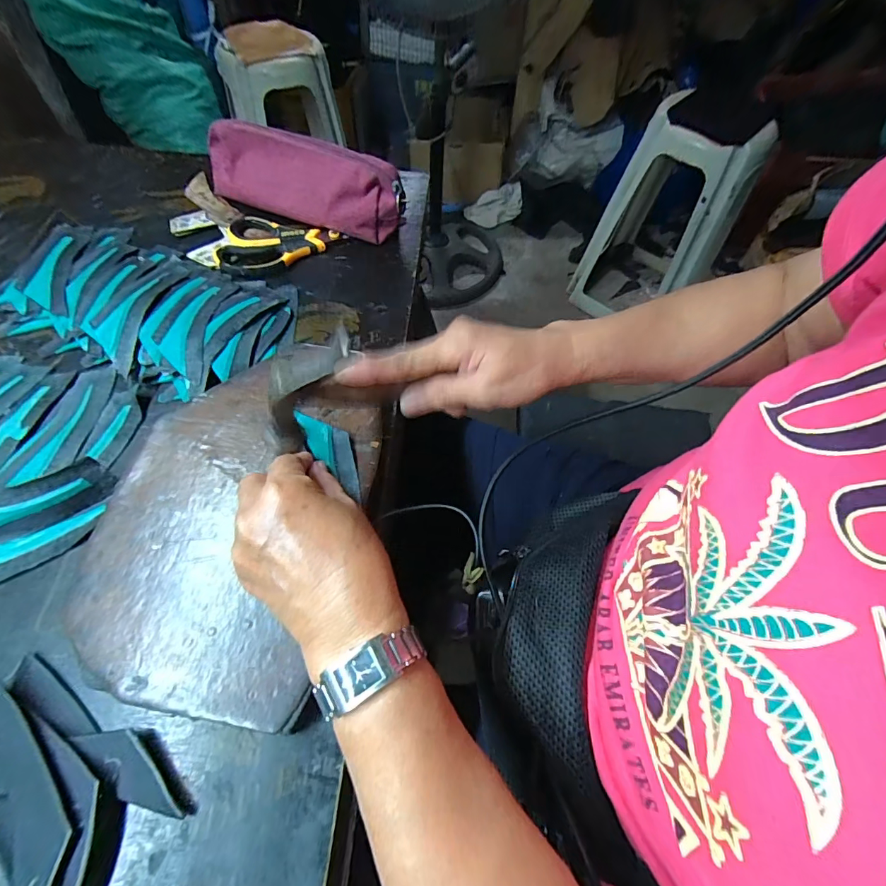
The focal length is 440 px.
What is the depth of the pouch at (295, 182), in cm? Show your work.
Opposite edges: (208, 152), (404, 208)
Actual size: about 21.9 cm
Size in pixels = sqrt((404 - 208)^2 + (208 - 152)^2) = 204 px
Depth = focal length * actual size / size in pixels = 440 * 21.9 / 204 = 47.2 cm
